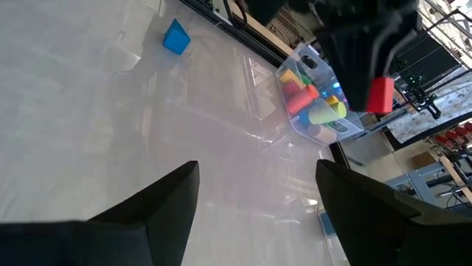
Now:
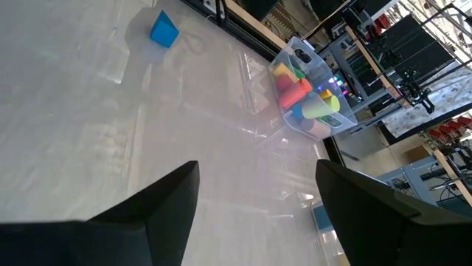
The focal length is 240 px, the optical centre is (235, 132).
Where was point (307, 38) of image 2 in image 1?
[312, 43]
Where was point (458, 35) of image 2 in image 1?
[464, 41]
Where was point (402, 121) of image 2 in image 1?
[407, 127]
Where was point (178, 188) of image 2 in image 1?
on the gripper
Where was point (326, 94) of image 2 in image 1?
[332, 100]
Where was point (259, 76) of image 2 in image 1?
[265, 81]
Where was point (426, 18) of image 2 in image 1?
[432, 23]
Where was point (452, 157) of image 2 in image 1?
[459, 163]
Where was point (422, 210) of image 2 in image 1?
on the gripper
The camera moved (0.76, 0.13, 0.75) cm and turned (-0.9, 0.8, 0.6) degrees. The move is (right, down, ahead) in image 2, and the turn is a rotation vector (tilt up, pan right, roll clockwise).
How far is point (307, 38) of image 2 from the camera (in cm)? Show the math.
Same point in image 1: (312, 43)
Lens distortion: small
Corrected for the turn = (312, 43) rotated by (0.9, -0.8, -0.6) degrees = (308, 38)
Shift in x = 308 − 307 = 1 px, too small to triangulate
Depth by eye ≈ 386.3 cm
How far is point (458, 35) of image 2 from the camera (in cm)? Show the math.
Same point in image 1: (464, 41)
Lens distortion: small
Corrected for the turn = (464, 41) rotated by (0.9, -0.8, -0.6) degrees = (458, 36)
Shift in y = 36 − 35 = 1 px, too small to triangulate
Depth by eye ≈ 320.1 cm
